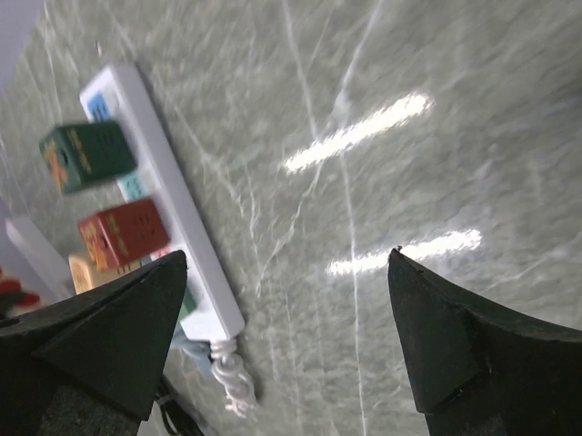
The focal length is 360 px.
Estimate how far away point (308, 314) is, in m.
0.34
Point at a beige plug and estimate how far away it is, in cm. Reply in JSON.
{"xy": [87, 279], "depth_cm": 37.8}
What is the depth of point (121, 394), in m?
0.10
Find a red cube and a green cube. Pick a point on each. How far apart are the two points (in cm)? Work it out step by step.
Red cube: pixel (120, 235), depth ~ 33.1 cm
Green cube: pixel (85, 154), depth ~ 32.4 cm
Offset in the image plane ~ 8.0 cm
Depth offset = 33.1 - 32.4 = 0.7 cm
Total distance = sqrt(offset in the image plane**2 + depth offset**2) = sqrt(8.0**2 + 0.7**2) = 8.0 cm
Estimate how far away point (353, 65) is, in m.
0.24
